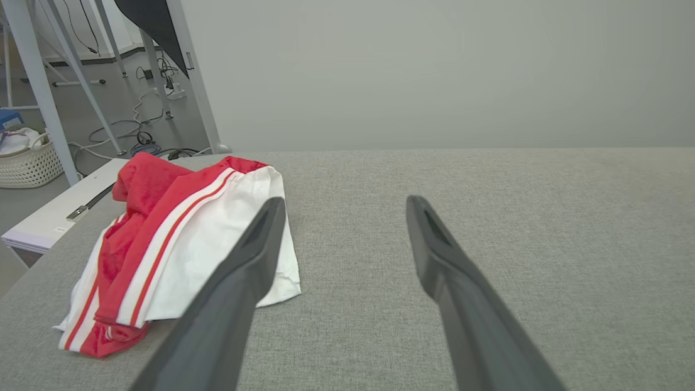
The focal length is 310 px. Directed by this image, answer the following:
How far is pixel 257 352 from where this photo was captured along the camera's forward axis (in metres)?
0.22

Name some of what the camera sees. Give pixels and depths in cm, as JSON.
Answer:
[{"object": "garment", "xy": [176, 247], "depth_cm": 23.4}, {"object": "white basket", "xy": [13, 159], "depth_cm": 91.7}]

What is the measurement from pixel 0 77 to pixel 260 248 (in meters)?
3.03

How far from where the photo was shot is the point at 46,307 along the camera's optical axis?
9.96 inches

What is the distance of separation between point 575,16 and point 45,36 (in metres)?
3.10

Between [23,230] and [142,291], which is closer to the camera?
[142,291]

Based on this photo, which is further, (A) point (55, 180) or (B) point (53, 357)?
(A) point (55, 180)

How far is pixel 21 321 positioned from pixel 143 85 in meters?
2.15

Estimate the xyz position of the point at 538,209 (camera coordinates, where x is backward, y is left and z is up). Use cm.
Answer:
(-32.6, -19.9, -1.5)

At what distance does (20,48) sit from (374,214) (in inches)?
40.66

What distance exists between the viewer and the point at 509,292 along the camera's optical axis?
25.0cm

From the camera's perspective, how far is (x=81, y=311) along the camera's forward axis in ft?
0.74

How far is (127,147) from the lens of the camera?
1.24 metres

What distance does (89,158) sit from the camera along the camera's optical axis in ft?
3.82

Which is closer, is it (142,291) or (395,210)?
(142,291)

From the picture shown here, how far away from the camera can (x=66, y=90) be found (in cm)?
194.6

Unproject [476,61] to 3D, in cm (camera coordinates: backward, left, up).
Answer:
(-58.0, -24.3, 25.5)

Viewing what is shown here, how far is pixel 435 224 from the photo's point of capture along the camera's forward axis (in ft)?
0.29
